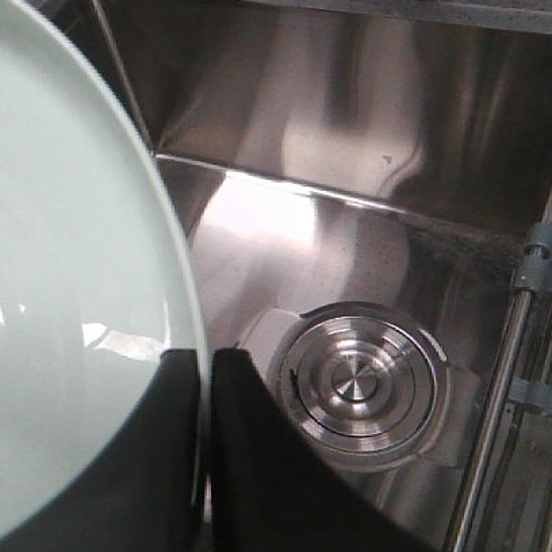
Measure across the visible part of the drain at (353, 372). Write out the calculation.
Real span ≈ 12.8 cm
Edge pixels: (302, 326), (429, 441)
Span in the image = √((429 − 302)² + (441 − 326)²) = 171 px
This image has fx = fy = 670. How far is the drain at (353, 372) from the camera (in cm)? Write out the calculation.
Distance = focal length × real span / span in the image = 670 × 12.8 / 171 = 50.2 cm
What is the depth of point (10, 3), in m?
0.151
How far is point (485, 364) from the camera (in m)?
0.496
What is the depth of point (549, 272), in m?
0.329
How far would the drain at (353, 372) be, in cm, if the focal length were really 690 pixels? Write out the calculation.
Distance = focal length × real span / span in the image = 690 × 12.8 / 171 = 51.6 cm
